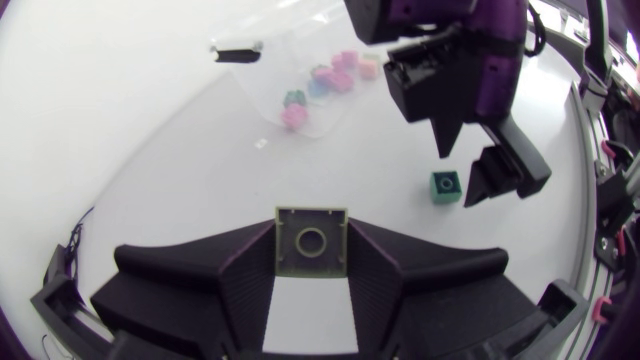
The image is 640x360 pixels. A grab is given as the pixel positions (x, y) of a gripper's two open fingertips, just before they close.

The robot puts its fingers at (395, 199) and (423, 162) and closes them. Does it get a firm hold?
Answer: No

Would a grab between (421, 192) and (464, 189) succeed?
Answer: Yes

